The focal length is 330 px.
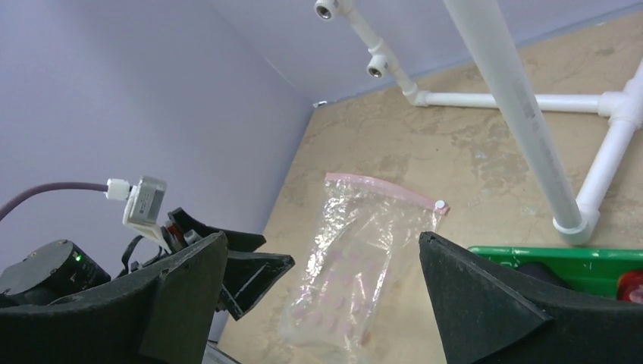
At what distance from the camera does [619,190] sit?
404 millimetres

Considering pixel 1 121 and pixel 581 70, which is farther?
pixel 1 121

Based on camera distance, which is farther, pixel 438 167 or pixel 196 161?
pixel 196 161

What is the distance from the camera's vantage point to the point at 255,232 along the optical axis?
88.8 cm

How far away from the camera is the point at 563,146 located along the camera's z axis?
0.476m

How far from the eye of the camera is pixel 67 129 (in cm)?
61.0

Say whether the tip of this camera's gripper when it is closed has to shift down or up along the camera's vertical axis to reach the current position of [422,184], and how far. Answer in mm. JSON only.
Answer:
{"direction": "up", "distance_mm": 30}

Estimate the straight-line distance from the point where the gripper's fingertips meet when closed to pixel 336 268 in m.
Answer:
0.512

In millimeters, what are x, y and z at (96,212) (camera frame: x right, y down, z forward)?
(-451, 51, 636)

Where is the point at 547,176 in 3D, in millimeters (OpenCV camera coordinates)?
(205, -10, 305)

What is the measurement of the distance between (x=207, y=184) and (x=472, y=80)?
63.5cm

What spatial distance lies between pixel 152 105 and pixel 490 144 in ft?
2.271

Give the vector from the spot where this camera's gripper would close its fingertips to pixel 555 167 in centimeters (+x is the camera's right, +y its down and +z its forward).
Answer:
(20.8, -4.4, 14.6)

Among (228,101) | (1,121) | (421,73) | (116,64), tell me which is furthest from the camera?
(228,101)

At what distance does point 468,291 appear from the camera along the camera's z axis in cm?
9.9

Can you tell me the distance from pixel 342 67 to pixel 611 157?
0.622 metres

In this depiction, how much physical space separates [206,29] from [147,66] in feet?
0.617

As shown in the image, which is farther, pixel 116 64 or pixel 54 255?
pixel 116 64

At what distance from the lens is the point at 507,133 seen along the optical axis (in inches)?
21.48

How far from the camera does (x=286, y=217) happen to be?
836 millimetres

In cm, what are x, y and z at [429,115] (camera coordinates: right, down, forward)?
(21.3, -14.8, 68.5)

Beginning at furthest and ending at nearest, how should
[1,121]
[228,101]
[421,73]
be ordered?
[228,101]
[421,73]
[1,121]

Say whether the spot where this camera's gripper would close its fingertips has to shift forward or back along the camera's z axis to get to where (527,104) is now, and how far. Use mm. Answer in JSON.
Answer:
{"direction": "forward", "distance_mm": 94}

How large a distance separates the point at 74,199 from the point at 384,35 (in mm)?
713

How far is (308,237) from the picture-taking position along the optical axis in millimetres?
737

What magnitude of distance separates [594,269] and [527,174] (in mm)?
177

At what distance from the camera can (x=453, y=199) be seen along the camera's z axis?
0.552 m
